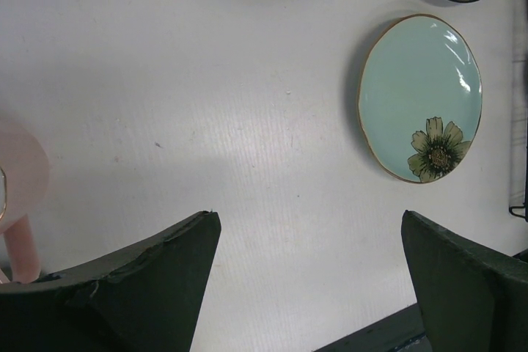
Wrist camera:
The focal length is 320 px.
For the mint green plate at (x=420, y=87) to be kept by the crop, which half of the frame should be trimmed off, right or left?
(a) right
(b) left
(b)
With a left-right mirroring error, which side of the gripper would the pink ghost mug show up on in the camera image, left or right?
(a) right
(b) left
(a)
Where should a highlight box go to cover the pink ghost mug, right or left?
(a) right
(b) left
(b)
